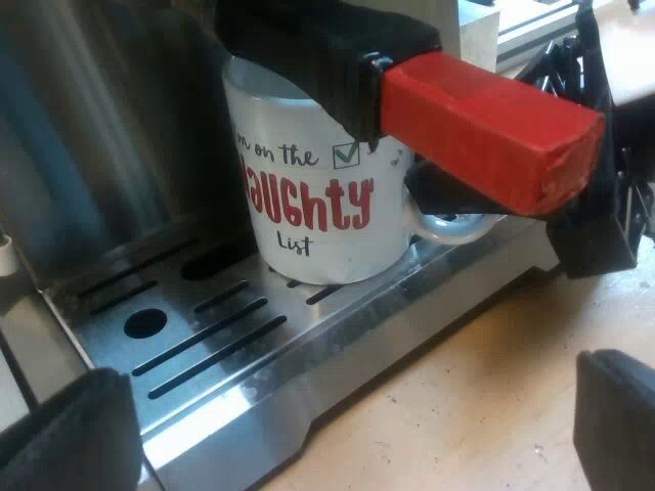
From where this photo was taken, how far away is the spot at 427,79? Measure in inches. 5.4 inches
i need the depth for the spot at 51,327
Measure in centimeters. 28.5 centimeters
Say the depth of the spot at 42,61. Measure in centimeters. 25.4 centimeters
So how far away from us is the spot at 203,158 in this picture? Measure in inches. 12.8 inches
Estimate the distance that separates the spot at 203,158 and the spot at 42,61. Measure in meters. 0.091 meters
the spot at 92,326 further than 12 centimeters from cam yes
